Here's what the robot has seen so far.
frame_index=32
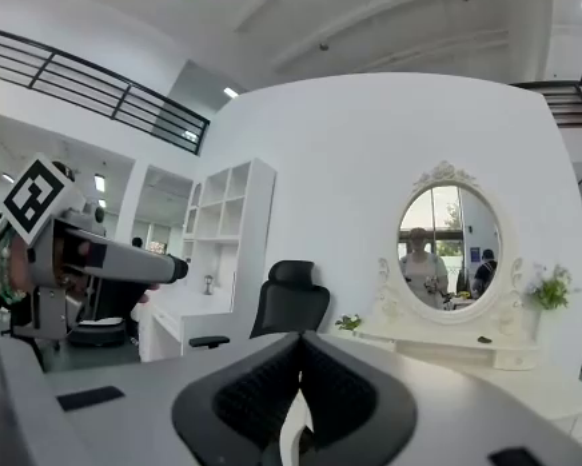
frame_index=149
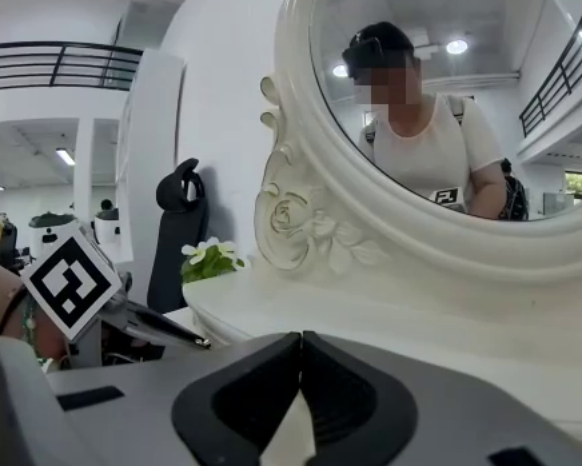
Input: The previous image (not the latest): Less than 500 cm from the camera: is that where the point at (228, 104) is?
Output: Yep
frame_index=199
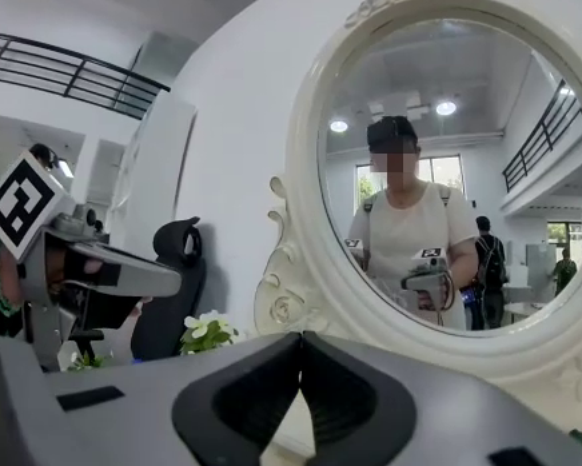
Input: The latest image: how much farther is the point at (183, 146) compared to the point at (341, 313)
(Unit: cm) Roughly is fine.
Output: 84
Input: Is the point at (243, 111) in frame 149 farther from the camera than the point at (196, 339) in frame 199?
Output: Yep
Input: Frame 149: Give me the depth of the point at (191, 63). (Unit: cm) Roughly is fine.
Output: 88
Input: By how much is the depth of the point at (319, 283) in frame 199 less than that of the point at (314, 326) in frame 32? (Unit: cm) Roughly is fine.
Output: 73
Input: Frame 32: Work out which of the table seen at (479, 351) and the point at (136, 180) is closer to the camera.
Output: table seen at (479, 351)
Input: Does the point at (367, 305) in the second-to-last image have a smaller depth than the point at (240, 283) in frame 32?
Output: Yep
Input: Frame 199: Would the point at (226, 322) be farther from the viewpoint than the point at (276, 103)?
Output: Nope
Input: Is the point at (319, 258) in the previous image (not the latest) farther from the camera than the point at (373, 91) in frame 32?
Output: Nope
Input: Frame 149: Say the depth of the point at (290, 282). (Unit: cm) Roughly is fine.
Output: 30
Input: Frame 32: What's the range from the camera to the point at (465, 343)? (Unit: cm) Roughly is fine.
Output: 53
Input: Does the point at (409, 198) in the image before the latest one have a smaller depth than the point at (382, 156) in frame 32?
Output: Yep
